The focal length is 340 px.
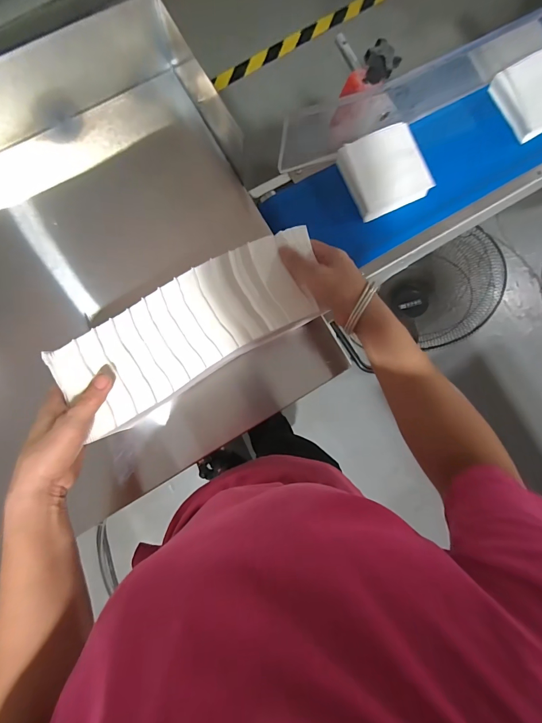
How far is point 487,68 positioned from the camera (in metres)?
0.505

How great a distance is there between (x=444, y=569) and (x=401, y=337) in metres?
0.222

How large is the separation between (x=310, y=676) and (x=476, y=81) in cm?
73.5

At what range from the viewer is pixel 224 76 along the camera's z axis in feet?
4.665

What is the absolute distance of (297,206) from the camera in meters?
0.505

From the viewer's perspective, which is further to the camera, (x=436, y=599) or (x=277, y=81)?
(x=277, y=81)

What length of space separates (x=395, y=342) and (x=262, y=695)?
295 millimetres

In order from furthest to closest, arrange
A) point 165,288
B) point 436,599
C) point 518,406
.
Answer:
point 518,406 → point 165,288 → point 436,599

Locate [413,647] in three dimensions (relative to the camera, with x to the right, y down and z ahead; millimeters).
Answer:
(63, 127, 151)

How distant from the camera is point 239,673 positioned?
163 millimetres

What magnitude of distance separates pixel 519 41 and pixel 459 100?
0.318 ft

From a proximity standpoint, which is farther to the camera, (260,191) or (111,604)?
(260,191)

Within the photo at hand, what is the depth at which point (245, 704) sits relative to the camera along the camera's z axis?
15.3 centimetres

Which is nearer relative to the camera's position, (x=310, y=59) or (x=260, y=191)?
(x=260, y=191)

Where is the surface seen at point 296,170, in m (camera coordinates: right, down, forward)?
(0.038, -0.282, 0.504)

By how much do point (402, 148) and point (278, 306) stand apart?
31.7cm

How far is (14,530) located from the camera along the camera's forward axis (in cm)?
29.4

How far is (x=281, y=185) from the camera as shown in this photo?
505mm

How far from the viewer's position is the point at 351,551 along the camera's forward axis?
7.58 inches

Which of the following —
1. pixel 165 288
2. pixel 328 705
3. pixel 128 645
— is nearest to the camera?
pixel 328 705

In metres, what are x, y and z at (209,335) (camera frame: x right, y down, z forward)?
(-0.066, -0.028, 0.368)

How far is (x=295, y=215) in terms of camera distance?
1.653ft

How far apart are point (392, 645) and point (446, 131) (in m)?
0.663
